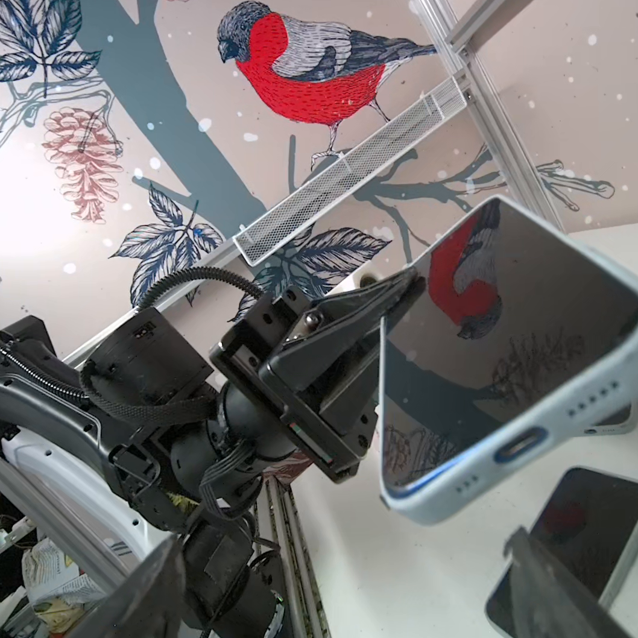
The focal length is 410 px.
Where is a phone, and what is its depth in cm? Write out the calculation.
Location: (533, 339)
Edges: (381, 420), (614, 263)
Apparent size = √((614 − 381)² + (420 − 263)²) = 281 px
Real size ≈ 7.2 cm
Depth = focal length × real size / apparent size = 410 × 7.2 / 281 = 10.5 cm
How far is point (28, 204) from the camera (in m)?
0.638
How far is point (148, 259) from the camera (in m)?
0.692
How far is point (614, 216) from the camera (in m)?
0.726
